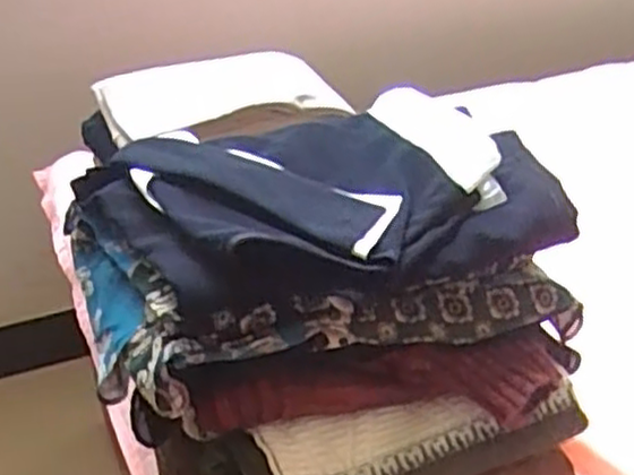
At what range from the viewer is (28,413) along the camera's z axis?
4.437 ft

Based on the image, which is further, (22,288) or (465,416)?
(22,288)

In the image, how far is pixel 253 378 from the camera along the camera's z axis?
488mm

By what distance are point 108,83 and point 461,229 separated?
15.65 inches

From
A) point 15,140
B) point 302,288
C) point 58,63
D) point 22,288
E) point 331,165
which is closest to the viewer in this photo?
point 302,288

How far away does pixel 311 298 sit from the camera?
46.9 centimetres

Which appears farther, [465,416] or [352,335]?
[465,416]

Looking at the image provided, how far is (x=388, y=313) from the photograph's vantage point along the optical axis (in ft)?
1.66

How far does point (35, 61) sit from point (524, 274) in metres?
0.47

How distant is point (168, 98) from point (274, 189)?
12.83 inches

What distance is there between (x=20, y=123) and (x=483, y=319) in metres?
0.57

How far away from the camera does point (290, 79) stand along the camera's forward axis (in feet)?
2.77

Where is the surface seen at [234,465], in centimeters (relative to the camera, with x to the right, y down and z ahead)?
(-5.1, 14.0, 49.9)

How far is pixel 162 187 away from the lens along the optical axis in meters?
0.52

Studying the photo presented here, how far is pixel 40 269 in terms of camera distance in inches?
48.42

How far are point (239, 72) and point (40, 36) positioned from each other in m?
0.20

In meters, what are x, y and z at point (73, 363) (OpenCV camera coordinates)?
(-0.433, 0.224, 1.417)

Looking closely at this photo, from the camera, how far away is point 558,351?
57.8cm

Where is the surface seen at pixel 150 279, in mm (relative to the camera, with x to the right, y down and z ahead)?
(-103, 26, 491)

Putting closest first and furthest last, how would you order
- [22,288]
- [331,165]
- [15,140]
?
[331,165] → [15,140] → [22,288]

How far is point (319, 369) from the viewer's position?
1.636ft

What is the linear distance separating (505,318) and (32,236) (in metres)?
0.82
